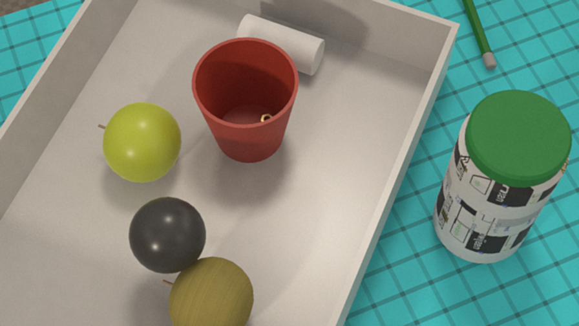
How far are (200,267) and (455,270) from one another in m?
0.211

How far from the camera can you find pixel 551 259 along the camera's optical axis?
0.717 metres

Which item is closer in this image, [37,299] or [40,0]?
[37,299]

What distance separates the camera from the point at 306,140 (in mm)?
766

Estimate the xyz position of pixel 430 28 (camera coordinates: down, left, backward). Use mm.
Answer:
(-114, -119, -746)

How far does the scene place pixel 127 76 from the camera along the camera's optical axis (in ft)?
2.612

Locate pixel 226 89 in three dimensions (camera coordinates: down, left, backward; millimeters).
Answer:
(-63, 54, -752)

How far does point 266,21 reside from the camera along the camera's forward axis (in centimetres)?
78.6

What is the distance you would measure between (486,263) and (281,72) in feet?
0.750

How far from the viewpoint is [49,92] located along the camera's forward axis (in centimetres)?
73.3

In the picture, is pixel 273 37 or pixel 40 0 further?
pixel 40 0

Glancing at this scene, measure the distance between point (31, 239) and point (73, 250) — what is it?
37mm

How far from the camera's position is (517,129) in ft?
1.961

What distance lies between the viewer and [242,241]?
2.369ft

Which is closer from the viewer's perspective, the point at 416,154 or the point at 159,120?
the point at 159,120

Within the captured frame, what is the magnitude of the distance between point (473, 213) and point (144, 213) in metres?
0.238

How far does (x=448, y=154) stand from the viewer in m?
0.762
